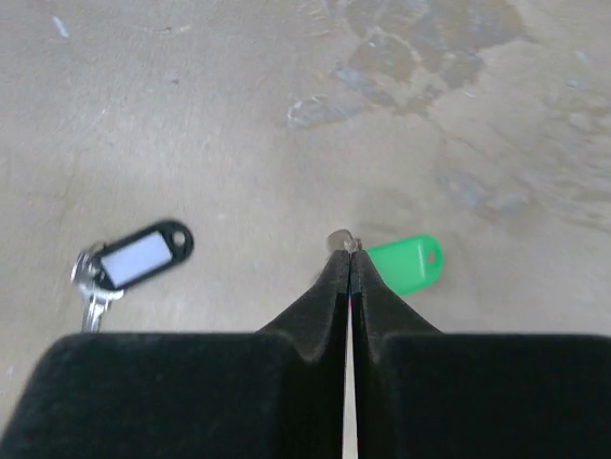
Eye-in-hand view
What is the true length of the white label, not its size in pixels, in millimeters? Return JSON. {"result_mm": 30}
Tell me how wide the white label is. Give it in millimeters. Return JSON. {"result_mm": 14}
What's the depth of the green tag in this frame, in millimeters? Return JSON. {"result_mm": 197}
